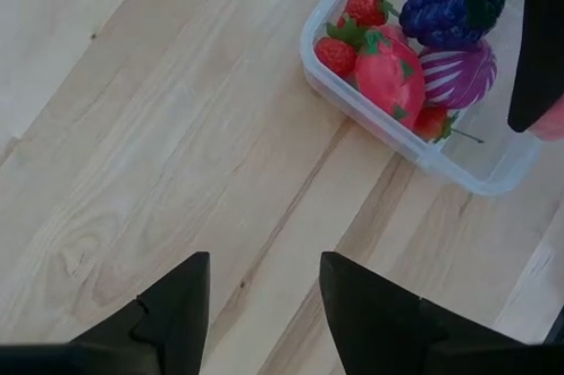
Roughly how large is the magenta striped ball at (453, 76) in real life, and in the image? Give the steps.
Real size ≈ 4.9 cm
Opposite edges: (426, 80), (495, 70)
Size in the image = √((495 − 426)² + (80 − 70)²) = 70 px
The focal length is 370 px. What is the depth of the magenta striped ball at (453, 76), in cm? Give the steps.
Depth = focal length × real size / size in the image = 370 × 4.9 / 70 = 25.9 cm
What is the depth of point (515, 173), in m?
0.23
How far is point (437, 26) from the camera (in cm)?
23.0
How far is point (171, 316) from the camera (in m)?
0.07
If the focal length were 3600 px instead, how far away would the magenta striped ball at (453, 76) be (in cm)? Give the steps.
Depth = focal length × real size / size in the image = 3600 × 4.9 / 70 = 252.0 cm
